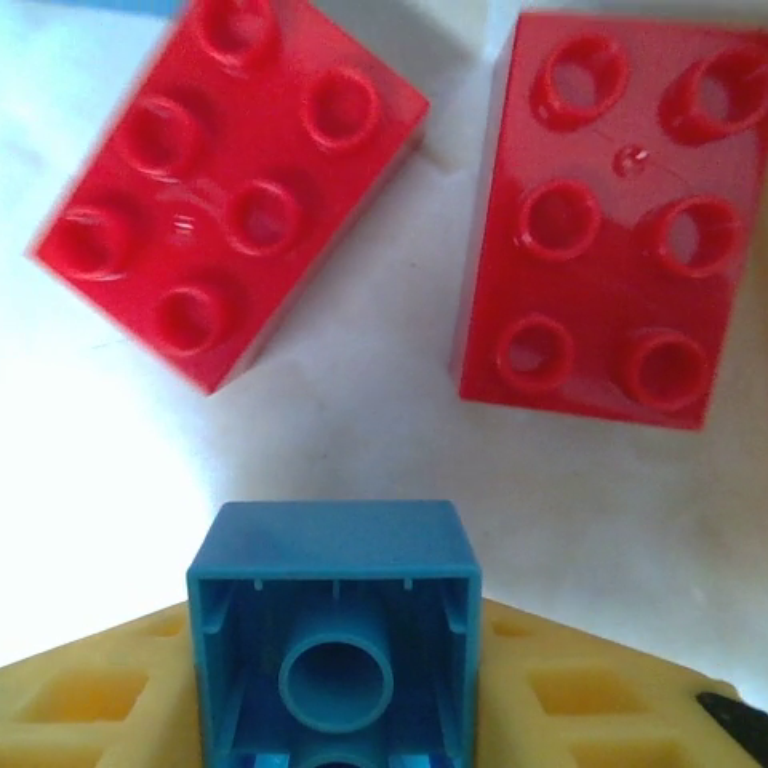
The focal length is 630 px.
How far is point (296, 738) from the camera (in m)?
0.077
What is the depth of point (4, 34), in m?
0.098
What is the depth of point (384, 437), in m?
0.105
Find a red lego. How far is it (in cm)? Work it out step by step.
Pixel: (637, 128)
Edges: (490, 189), (747, 240)
Size in pixels = √((747 - 490)² + (240 - 189)²) = 262 px
True size ≈ 3.0 cm
Depth = focal length · true size / size in pixels = 630 · 3.0 / 262 = 7.2 cm
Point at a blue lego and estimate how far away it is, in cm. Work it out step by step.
Pixel: (335, 608)
Edges: (192, 634), (477, 634)
Size in pixels = 477 - 192 = 285 px
True size ≈ 3.2 cm
Depth = focal length · true size / size in pixels = 630 · 3.2 / 285 = 7.1 cm
